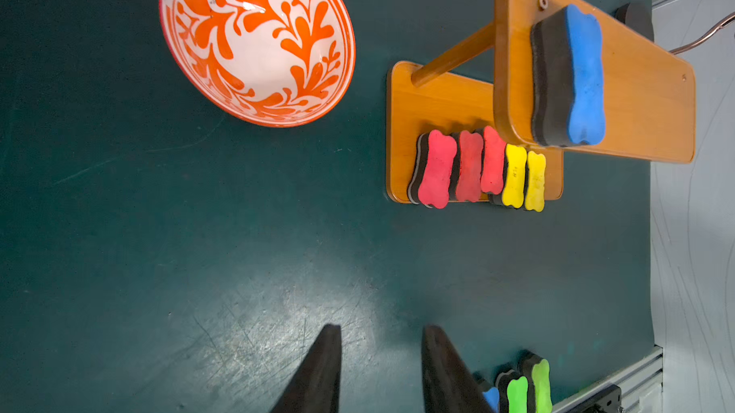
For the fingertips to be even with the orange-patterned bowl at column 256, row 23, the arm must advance 17.4cm.
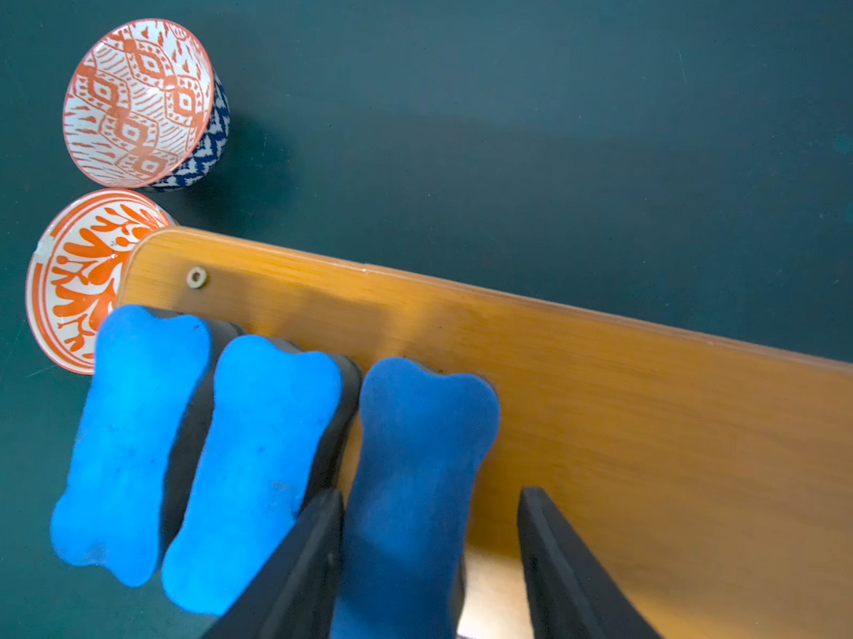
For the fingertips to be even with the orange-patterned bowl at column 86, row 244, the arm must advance 18.3cm.
